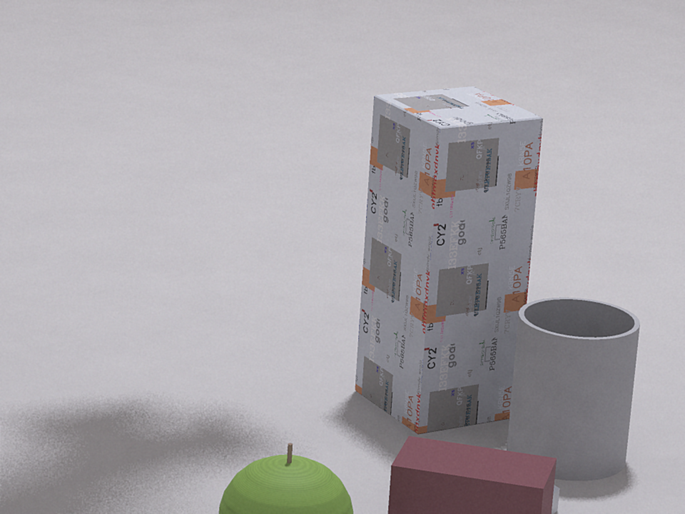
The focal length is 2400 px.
<question>Camera distance of the box at pixel (446, 255) in cm? Round it. Reply in plain English.</question>
<answer>The camera is 140 centimetres from the box at pixel (446, 255).</answer>
<question>what's the real distance the mug at pixel (574, 385) to the box at pixel (446, 255)
Measure in cm. Round it. Reply in plain English.</question>
<answer>It comes to 11 centimetres.</answer>
<question>What's the distance from my viewpoint to the mug at pixel (574, 385) in cm? Round it. Reply in plain English.</question>
<answer>I'd estimate 136 centimetres.</answer>
<question>Compute the norm of the vector from point (441, 386) to point (274, 450). Measure in cm. Round it. Reply in plain English.</question>
<answer>Roughly 11 centimetres.</answer>
